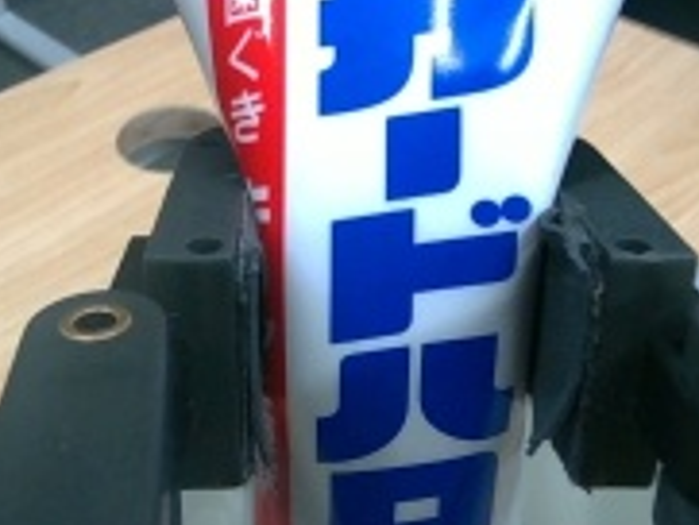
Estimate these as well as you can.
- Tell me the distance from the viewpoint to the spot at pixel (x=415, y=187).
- Approx. 8.8 centimeters
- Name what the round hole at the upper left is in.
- the wooden surface
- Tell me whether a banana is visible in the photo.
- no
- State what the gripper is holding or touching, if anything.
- a white tube with blue lettering and a red stripe
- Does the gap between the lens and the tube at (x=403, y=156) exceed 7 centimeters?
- Yep
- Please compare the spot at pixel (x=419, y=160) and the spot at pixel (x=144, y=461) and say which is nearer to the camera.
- The spot at pixel (x=144, y=461)
